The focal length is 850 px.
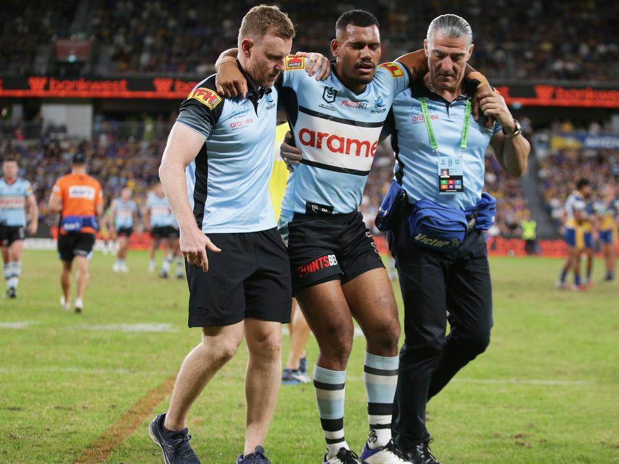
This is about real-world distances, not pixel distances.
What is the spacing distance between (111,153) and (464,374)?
35309 millimetres

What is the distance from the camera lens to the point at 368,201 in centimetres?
3423

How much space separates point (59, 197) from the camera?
12760 millimetres

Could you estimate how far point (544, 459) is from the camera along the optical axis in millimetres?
5291

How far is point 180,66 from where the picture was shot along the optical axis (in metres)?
46.6

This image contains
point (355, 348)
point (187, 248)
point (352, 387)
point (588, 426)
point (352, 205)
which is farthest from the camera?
point (355, 348)

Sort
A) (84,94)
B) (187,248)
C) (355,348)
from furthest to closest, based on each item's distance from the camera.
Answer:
(84,94), (355,348), (187,248)

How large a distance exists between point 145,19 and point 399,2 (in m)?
15.1

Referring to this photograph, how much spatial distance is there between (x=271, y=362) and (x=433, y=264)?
3.78 feet

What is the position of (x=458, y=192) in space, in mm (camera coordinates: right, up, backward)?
(893, 238, -5118)

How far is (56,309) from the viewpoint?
516 inches

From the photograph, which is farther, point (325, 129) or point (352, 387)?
point (352, 387)

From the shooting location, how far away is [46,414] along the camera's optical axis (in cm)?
609

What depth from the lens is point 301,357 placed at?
828 centimetres

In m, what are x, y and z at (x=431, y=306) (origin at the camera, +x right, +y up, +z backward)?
(0.72, -0.44, -4.99)

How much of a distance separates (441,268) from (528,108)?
155ft

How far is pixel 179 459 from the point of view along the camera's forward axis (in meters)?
4.67

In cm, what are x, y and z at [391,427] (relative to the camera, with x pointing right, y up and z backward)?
(49, -116, -509)

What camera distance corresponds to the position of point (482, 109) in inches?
197

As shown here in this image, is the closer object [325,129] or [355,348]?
[325,129]

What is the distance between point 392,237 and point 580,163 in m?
39.4

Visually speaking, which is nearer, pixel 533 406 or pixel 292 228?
pixel 292 228

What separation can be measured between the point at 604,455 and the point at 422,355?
144 centimetres
